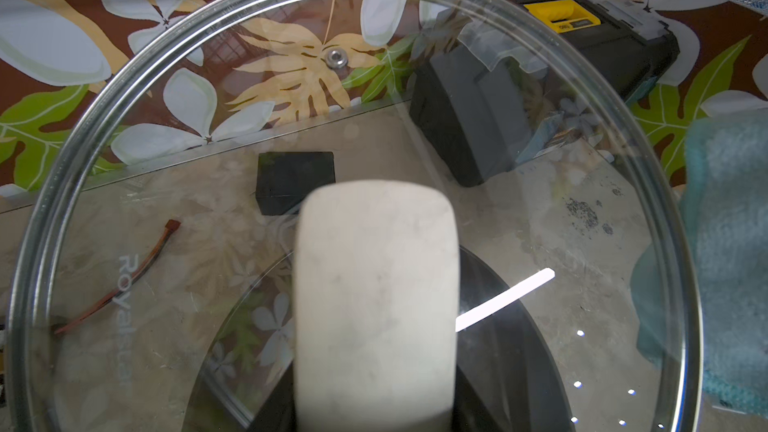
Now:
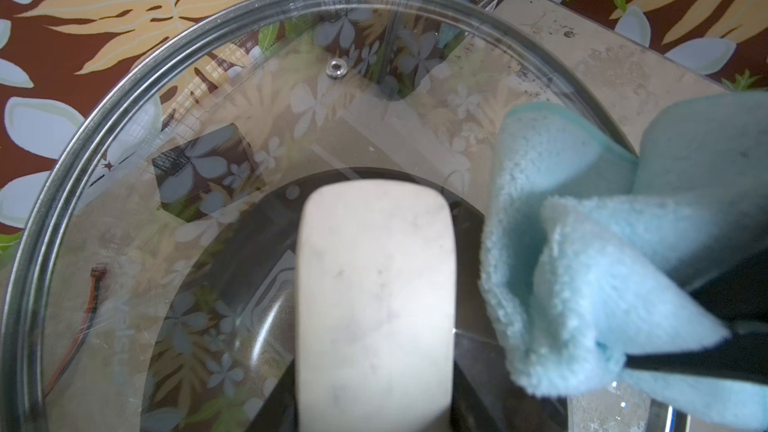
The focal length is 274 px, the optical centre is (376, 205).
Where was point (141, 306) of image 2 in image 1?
[196, 270]
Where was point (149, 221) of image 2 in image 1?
[228, 199]
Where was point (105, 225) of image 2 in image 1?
[192, 187]
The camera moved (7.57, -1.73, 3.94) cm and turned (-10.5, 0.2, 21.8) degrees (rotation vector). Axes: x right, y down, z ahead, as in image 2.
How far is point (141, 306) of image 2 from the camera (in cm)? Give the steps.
In image 1: (196, 270)
Lens distortion: small
Without the rotation = (196, 270) rotated by (10.5, -0.2, -21.8) degrees = (229, 279)
Disparity in x = 229 - 141 = 88 px
Pixels from centre = 229 - 376 = -147 px
Depth = (focal length * move right - pixels from centre * move ahead) / disparity = (274 * 7.57 - (-147) * 3.94) / 88 = (2074.18 - (-579.18)) / 88 = 2653.36 / 88 = 30.2 cm
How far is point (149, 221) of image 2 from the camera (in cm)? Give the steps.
In image 1: (228, 199)
Lens distortion: small
Without the rotation = (228, 199) rotated by (10.5, -0.2, -21.8) degrees = (225, 206)
Disparity in x = 225 - 149 = 76 px
Pixels from centre = 225 - 376 = -151 px
Depth = (focal length * move right - pixels from centre * move ahead) / disparity = (274 * 7.57 - (-151) * 3.94) / 76 = (2074.18 - (-594.94)) / 76 = 2669.12 / 76 = 35.1 cm
